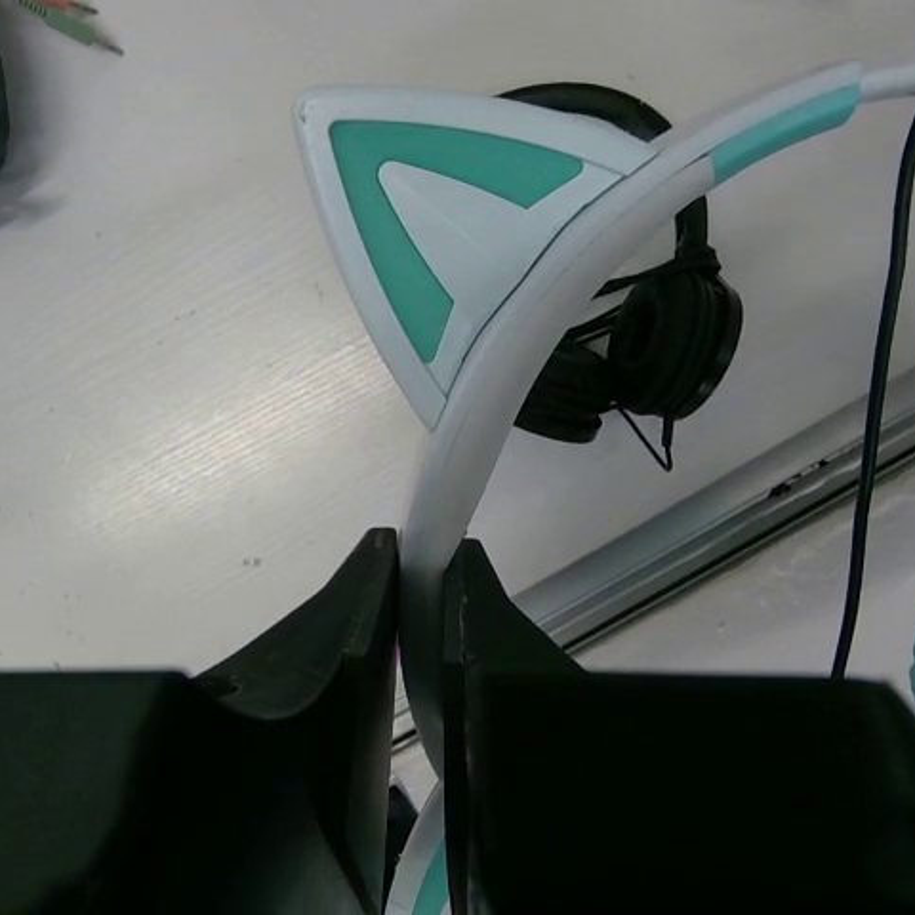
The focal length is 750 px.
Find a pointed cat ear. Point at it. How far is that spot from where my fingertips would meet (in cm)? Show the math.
Where the fingertips would meet: at (425, 548), depth ~ 14.9 cm
Pointed cat ear: at (445, 191), depth ~ 10.5 cm
Ahead = object depth - fingertip depth = 10.5 - 14.9 = -4.4 cm
Right of the fingertips ~ 0.5 cm
Down from the fingertips ~ -5.5 cm
Straight-line distance = sqrt(ahead**2 + right**2 + down**2) = sqrt((-4.4)**2 + 0.5**2 + (-5.5)**2) = 7.1 cm
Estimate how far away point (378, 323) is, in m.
0.11
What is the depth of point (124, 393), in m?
0.38
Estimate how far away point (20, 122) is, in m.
0.36
